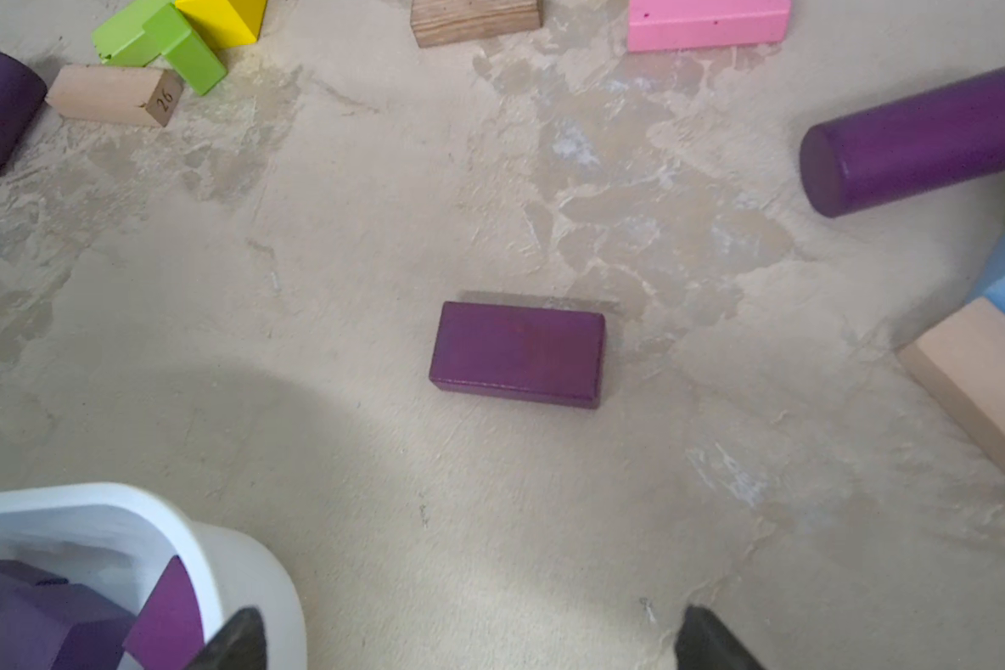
the purple brick near (x=519, y=353) measured width: 3.0 cm
the purple brick near (x=519, y=353) span: 5.9 cm
